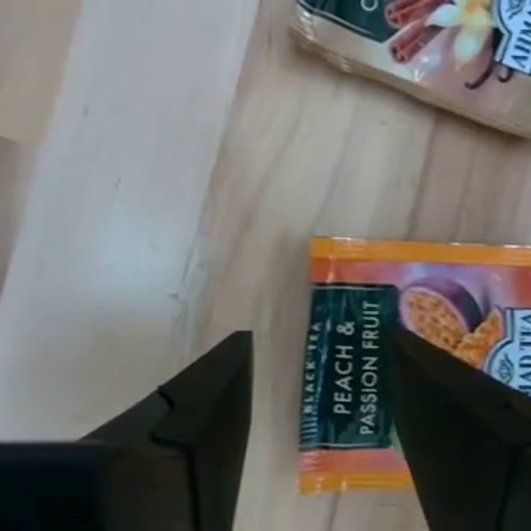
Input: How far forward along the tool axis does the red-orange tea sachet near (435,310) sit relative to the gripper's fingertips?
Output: Approximately 0.018 m.
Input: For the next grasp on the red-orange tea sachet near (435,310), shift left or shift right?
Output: Confirmed: right.
